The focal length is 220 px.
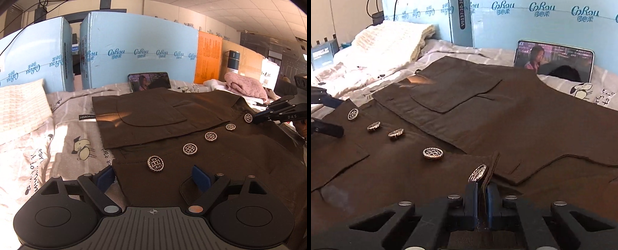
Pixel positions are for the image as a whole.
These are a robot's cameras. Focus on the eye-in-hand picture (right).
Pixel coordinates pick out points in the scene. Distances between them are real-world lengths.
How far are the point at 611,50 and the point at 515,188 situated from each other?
35.6 cm

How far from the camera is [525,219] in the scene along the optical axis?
7.1cm

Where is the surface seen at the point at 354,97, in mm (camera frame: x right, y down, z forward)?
(-219, -57, 408)

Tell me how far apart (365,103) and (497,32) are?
316mm

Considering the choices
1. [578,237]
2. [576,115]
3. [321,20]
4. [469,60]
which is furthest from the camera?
[321,20]

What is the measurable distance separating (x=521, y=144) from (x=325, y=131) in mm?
240

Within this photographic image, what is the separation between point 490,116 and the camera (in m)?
0.265

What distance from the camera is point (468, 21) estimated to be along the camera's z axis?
23.04 inches

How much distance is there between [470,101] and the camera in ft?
1.034

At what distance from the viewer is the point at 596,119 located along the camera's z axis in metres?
0.232

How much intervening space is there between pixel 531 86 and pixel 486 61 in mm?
173

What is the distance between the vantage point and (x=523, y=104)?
0.282 metres

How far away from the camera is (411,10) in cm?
67.5

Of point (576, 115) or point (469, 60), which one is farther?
point (469, 60)

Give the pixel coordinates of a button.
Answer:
(477, 173)

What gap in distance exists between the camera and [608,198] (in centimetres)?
15.2

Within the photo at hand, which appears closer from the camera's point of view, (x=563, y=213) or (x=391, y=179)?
(x=563, y=213)

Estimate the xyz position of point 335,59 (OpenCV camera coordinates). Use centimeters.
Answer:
(-53.6, -27.2, 79.2)
